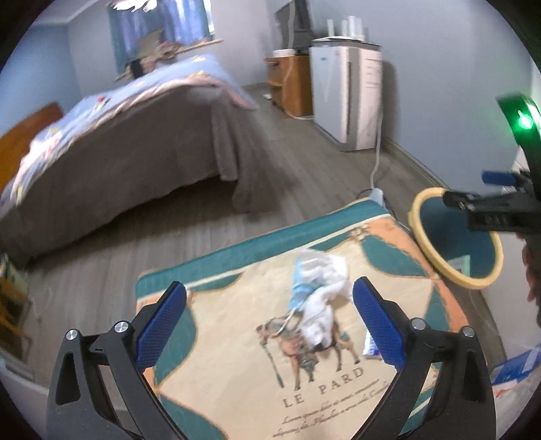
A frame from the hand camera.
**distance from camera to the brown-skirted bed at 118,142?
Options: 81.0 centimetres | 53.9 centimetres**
53.9 centimetres

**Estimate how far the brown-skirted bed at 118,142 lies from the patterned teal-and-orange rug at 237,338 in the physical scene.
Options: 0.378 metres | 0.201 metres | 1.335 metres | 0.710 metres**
0.710 metres

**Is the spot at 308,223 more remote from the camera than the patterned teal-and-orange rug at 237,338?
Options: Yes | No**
Yes

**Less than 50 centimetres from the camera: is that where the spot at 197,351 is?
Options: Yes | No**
Yes

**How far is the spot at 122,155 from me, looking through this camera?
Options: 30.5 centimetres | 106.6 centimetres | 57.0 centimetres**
57.0 centimetres

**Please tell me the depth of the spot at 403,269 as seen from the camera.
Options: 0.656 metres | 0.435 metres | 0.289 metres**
0.289 metres

